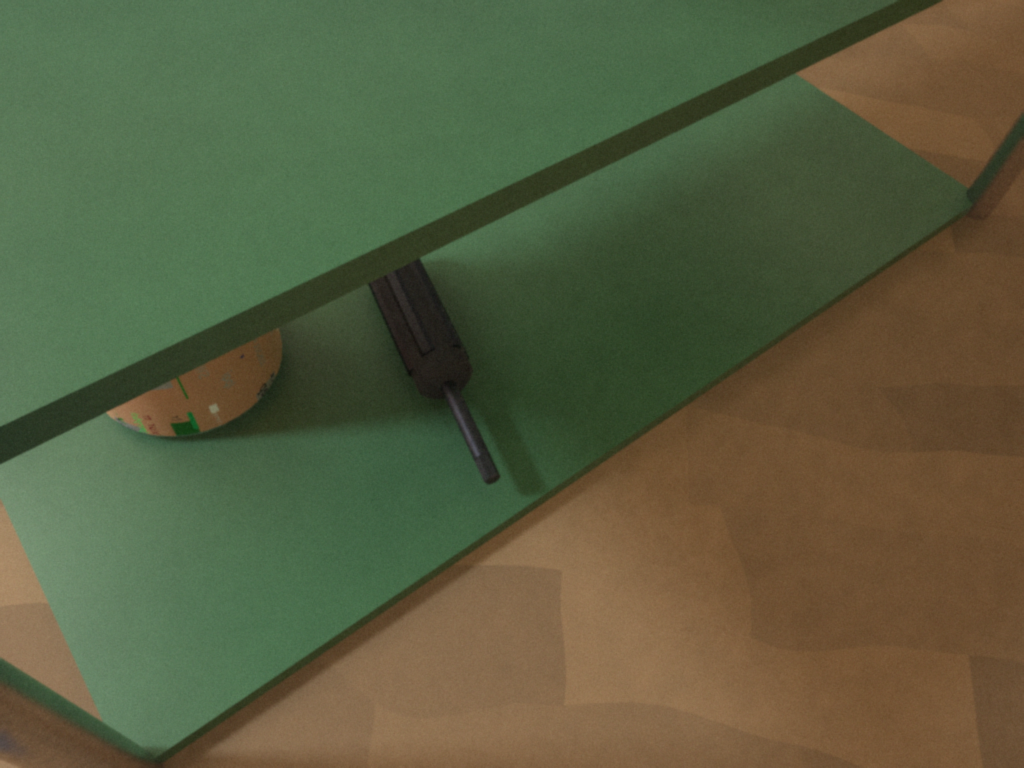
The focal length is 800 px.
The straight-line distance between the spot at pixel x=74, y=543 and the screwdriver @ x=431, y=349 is 5.7 inches.
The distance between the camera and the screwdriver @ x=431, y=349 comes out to 12.2 inches.
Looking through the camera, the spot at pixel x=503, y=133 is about 6.6 inches away.
